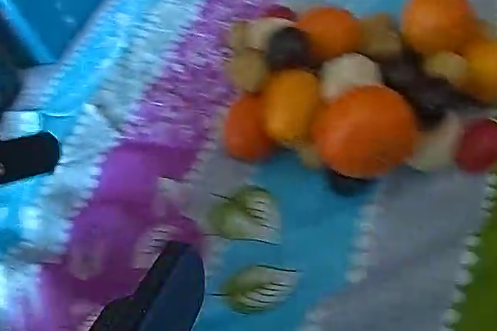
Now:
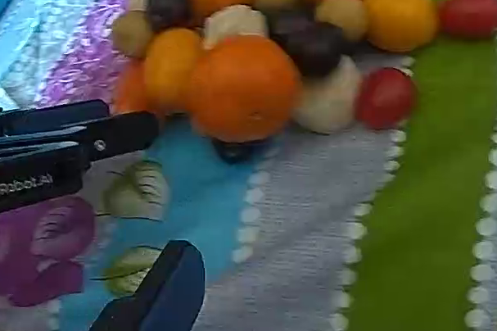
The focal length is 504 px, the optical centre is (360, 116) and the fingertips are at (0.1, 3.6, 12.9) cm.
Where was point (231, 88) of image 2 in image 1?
[360, 130]
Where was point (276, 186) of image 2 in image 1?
[385, 217]
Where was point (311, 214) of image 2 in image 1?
[418, 243]
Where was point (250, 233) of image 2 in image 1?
[362, 258]
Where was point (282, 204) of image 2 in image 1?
[391, 233]
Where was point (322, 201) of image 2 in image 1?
[428, 233]
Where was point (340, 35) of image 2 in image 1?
[449, 89]
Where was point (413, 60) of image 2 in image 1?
out of view
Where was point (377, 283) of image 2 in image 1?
[479, 304]
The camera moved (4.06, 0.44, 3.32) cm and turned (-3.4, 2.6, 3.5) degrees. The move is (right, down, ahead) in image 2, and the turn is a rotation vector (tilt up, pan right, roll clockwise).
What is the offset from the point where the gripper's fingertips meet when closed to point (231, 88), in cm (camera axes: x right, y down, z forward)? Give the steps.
Same point in image 1: (360, 130)
Lens distortion: small
Corrected for the turn = (360, 130) rotated by (3.4, -2.6, -3.5) degrees = (337, 101)
Parallax in x = 337 - 231 = 106 px
Pixels from centre = 337 - 360 = -23 px
Depth = (focal length × move right - pixels from centre × move ahead) / parallax = (504 × 4.06 - (-23) × 3.32) / 106 = (2046.24 - (-76.36)) / 106 = 2122.6 / 106 = 20.0 cm
Right of the camera ≈ -5.3 cm
Down from the camera ≈ -1.2 cm
Offset = (right, down, depth) - fingertips = (-5.3, -1.2, 20.0) - (0.1, 3.6, 12.9) = (-5.4, -4.8, 7.1) cm
Between the fingers? no
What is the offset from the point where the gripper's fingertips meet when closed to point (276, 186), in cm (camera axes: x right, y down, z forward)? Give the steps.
Same point in image 1: (385, 217)
Lens distortion: small
Corrected for the turn = (385, 217) rotated by (3.4, -2.6, -3.5) degrees = (367, 185)
Parallax in x = 367 - 276 = 91 px
Pixels from centre = 367 - 360 = 7 px
Depth = (focal length × move right - pixels from centre × move ahead) / parallax = (504 × 4.06 - 7 × 3.32) / 91 = (2046.24 - 23.24) / 91 = 2023 / 91 = 22.2 cm
Right of the camera = (x - centre x) × depth / focal length = (276 - 360) × 22.2 / 504 = -3.7 cm
Down from the camera = (y - centre y) × depth / focal length = (186 - 116) × 22.2 / 504 = 3.1 cm
Offset = (right, down, depth) - fingertips = (-3.7, 3.1, 22.2) - (0.1, 3.6, 12.9) = (-3.8, -0.5, 9.3) cm
Between the fingers? no
